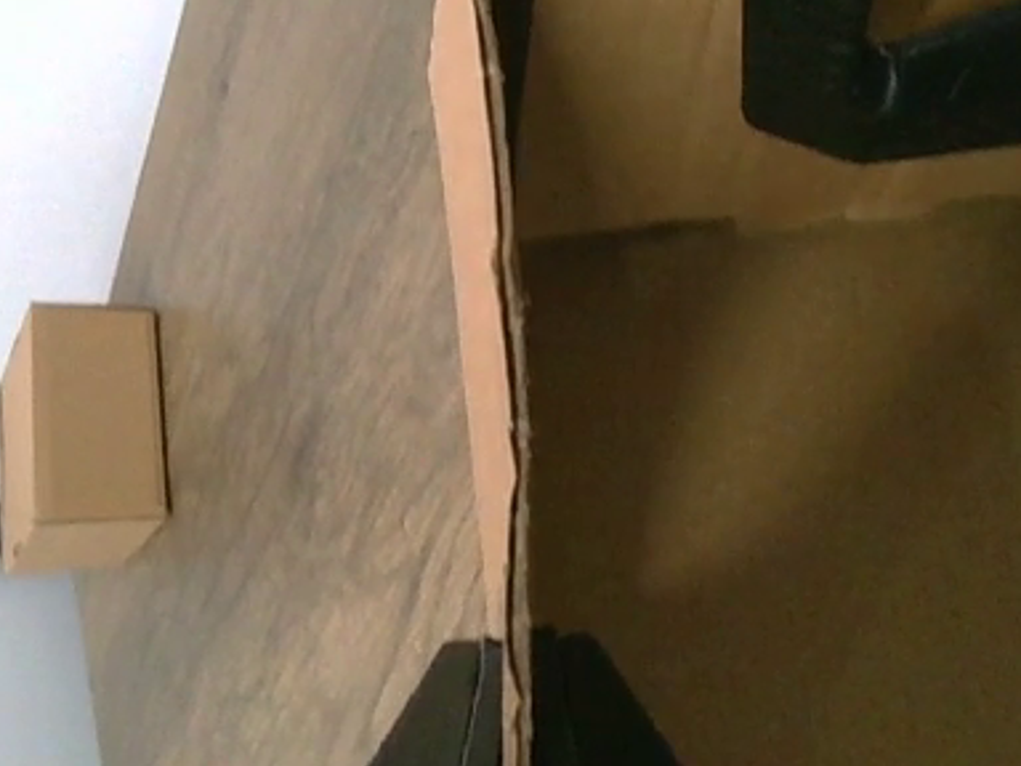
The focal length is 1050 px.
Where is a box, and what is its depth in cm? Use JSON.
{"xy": [83, 480], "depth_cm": 48.8}
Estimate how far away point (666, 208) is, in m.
0.12
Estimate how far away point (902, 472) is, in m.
0.13
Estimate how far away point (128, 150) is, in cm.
61.5
